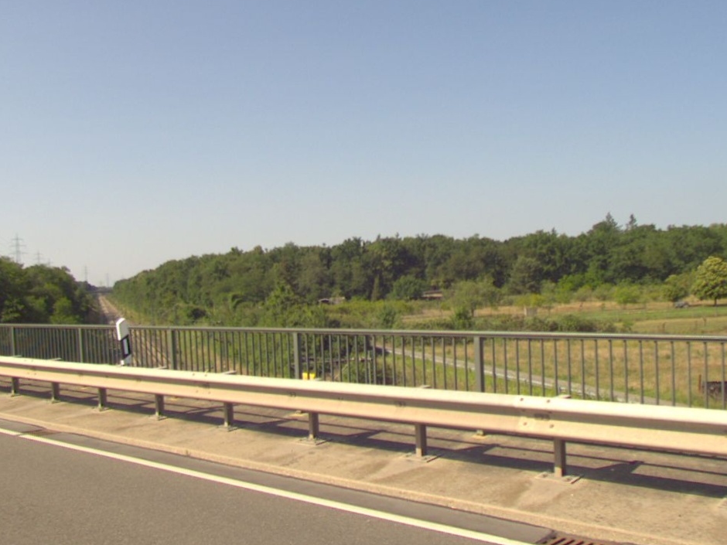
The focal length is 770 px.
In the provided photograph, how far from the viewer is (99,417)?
33.9ft

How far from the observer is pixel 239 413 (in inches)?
312

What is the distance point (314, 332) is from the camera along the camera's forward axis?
2987 inches

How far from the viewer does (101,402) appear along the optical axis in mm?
9587

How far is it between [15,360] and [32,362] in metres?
0.57

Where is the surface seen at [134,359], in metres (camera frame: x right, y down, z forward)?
(-3.40, 1.26, 11.24)

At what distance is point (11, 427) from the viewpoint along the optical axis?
1046cm

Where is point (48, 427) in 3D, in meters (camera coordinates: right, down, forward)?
(-4.31, 2.06, 10.31)

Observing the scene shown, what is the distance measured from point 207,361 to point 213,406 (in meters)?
2.03

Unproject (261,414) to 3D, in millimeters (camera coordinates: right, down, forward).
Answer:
(-1036, 1390, 7678)

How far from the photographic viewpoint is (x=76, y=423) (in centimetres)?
1059

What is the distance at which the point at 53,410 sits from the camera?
38.3 ft

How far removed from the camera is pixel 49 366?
42.4 feet

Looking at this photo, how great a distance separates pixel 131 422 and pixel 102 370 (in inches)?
74.3

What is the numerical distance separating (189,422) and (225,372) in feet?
2.63

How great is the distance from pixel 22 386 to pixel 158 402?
3506mm

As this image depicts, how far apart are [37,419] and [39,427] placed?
67 cm

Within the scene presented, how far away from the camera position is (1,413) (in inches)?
465
